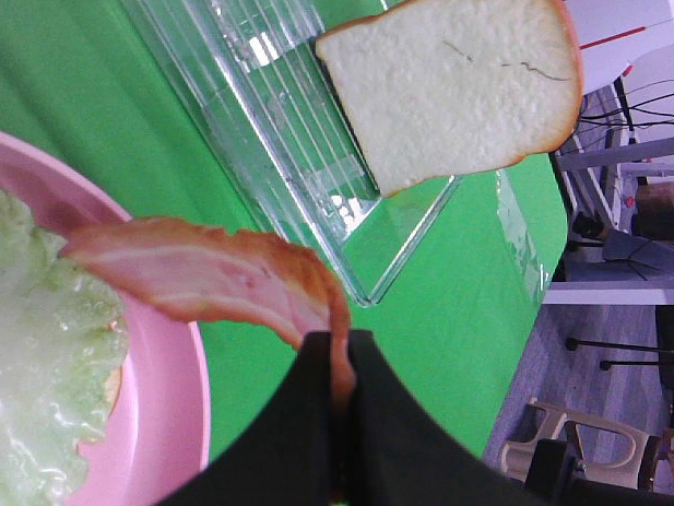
(1) the depth at pixel <640, 367> (feet)? A rough figure will do.
Solution: Its depth is about 12 feet.
(2) How far into the scene is pixel <546, 389>, counting from the camera (feet)? A rough figure will do.
Solution: I'd estimate 8 feet.
(3) What depth does the camera see pixel <327, 33> at (feet)? A rough figure will do.
Solution: Roughly 1 foot from the viewpoint.
(4) Is it pixel <272, 227> or pixel <663, 324> that's farther from the camera?
Solution: Pixel <663, 324> is the farther one.
(5) How far do you reckon pixel <272, 227> is from pixel <546, 389> (feet)? A rough figure will do.
Solution: Roughly 8 feet.
(6) Distance from camera: which is greater, pixel <567, 334> or pixel <36, 159>?
Solution: pixel <567, 334>
(7) how far pixel <663, 324> from pixel <36, 159>
In feet, please. A rough figure will do.
Solution: Around 13 feet, point to point.
